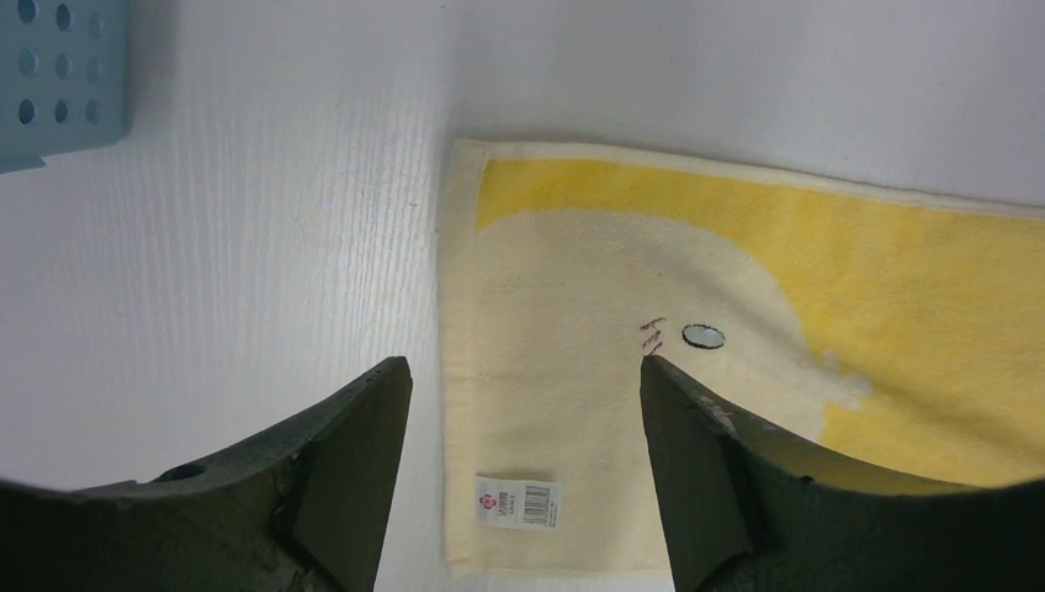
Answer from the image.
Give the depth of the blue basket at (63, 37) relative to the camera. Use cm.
approx. 17.4 cm

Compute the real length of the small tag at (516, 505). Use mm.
approx. 46 mm

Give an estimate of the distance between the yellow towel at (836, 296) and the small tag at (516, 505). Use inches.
approx. 8.0 in

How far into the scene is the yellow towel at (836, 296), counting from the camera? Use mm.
approx. 270 mm

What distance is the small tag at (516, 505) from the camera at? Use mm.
approx. 296 mm

